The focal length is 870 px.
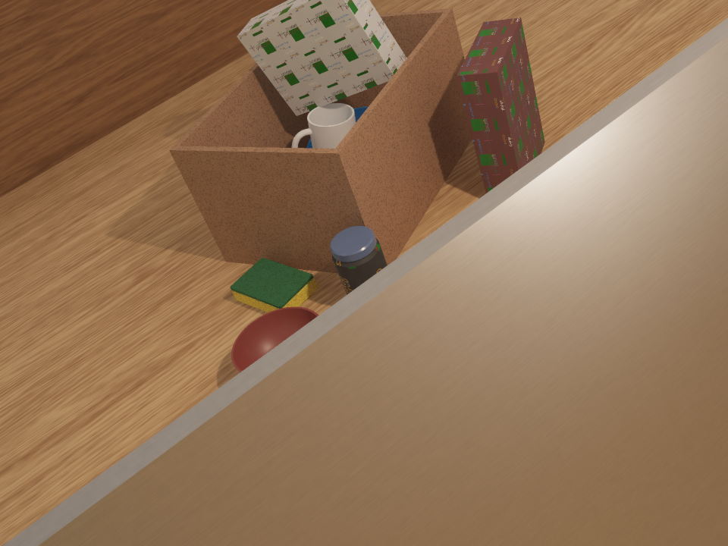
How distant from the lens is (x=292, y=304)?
1.257 m

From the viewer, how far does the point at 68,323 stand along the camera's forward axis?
1.415 m

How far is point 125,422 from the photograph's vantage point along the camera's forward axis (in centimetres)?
119.0

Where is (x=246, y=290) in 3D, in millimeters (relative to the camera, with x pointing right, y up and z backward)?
(-176, -27, -1292)

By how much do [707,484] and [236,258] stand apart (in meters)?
0.766

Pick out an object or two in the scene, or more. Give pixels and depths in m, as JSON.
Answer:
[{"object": "jar", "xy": [356, 256], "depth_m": 1.159}]

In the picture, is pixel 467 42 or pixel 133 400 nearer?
pixel 133 400

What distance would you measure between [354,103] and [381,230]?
0.428m

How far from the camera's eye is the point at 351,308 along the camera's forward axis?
61.6 centimetres

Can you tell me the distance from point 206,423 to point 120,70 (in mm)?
1506

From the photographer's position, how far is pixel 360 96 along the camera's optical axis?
5.157 ft

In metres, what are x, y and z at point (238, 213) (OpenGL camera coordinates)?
(-0.191, 0.090, -1.315)

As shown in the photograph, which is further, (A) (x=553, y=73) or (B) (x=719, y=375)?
(A) (x=553, y=73)

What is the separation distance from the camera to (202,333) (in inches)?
50.84

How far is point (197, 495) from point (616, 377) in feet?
1.470

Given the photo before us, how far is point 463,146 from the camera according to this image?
4.780 feet

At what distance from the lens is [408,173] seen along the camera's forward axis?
129.9 cm

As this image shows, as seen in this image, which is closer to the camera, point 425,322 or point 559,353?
point 425,322
